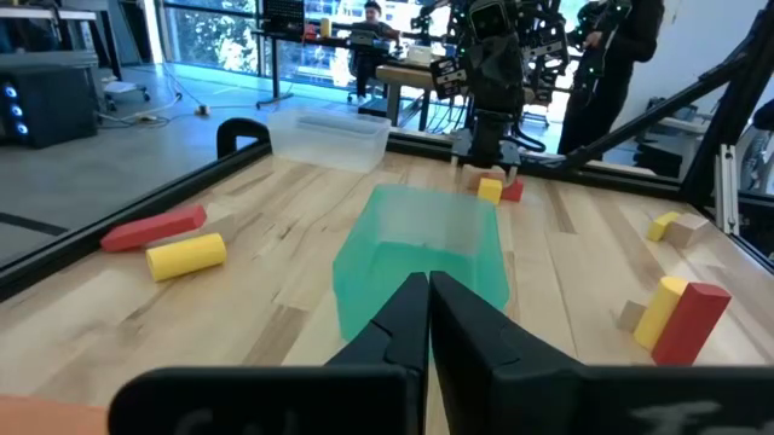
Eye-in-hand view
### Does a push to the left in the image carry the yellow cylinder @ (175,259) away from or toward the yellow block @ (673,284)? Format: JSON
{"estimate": "away from"}

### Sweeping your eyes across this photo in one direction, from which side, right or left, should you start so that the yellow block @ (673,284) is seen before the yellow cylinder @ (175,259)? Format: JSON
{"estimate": "right"}

